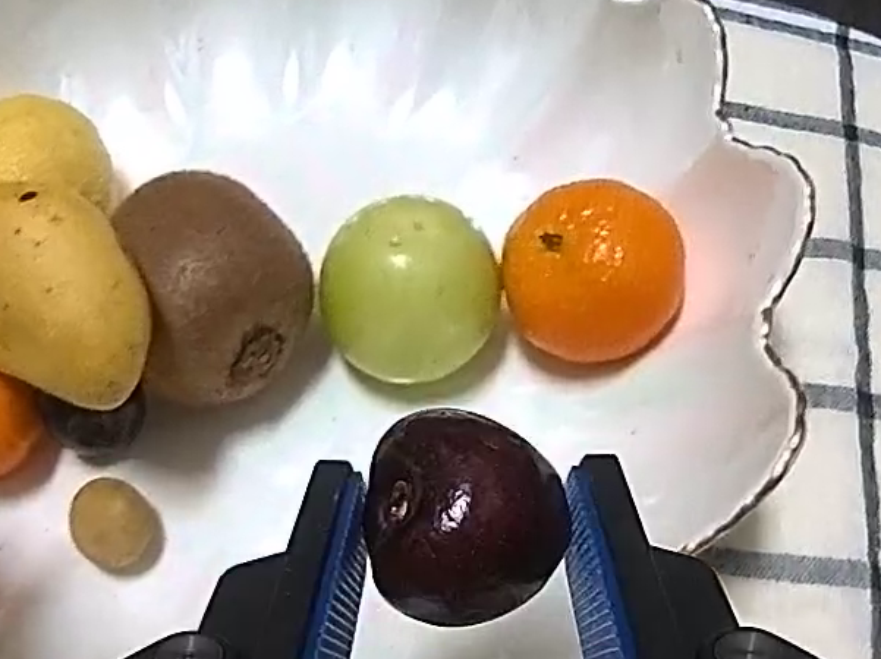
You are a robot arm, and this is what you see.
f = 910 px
If the robot grabbed the green fruit seen at (408, 289) when it meant to grab the small tan longan seen at (115, 526), did it err to the left or right?
=> Right
Which way would a fan aimed from the kiwi seen at (214, 289) at the dark purple fruit seen at (468, 535) push the air, left or right as seen by the camera?
=> Right
Nudge the kiwi seen at (214, 289) a little leftward in the picture: are the dark purple fruit seen at (468, 535) and the kiwi seen at (214, 289) then closer together or further apart?
=> Further apart
If the green fruit seen at (408, 289) were moved to exactly where the dark purple fruit seen at (468, 535) is, would it look bigger in the photo?
=> Yes
Suppose another picture is butted against this photo's left edge. Is the small tan longan seen at (115, 526) nearer that shared border than the opposite edge?
=> Yes
A sideways reach starts at the mango seen at (40, 289) and ends at the green fruit seen at (408, 289). Which image direction is that, right or left?
=> Right
